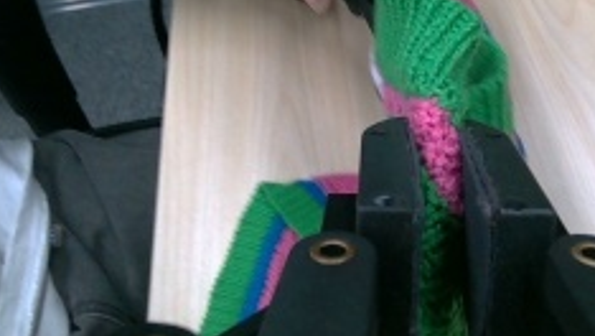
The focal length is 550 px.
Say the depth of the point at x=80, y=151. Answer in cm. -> 44.2 centimetres
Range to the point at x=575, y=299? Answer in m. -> 0.057 metres
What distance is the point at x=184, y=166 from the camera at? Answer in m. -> 0.303 metres
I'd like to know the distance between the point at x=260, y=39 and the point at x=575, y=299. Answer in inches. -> 11.8 inches
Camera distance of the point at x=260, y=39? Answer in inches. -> 13.3 inches
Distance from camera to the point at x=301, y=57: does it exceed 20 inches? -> Nope
